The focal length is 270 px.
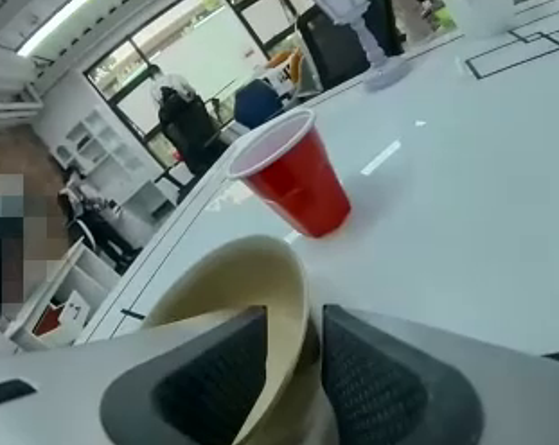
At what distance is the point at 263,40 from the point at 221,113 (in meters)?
1.347

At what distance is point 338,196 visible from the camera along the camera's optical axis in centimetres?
18.8

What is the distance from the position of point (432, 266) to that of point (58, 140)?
4.653 metres

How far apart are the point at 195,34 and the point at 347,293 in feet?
14.310

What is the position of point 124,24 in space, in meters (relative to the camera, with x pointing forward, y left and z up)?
(2.948, 2.272, 2.737)

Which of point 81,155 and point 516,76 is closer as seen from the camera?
point 516,76

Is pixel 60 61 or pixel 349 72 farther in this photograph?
pixel 60 61

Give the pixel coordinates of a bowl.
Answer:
(227,287)

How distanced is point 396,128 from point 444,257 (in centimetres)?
16.3

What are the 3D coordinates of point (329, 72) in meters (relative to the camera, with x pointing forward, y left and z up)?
(0.995, -0.207, 0.615)

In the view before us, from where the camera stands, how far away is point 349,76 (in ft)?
3.297

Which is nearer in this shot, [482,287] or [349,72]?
[482,287]

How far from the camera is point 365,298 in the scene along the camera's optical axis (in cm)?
14.4

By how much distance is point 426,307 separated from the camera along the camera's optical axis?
0.118m

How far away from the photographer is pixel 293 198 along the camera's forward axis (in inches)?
6.85

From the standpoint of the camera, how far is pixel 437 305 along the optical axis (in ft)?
0.377

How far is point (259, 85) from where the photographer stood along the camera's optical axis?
203.1cm

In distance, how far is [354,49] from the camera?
2.999ft
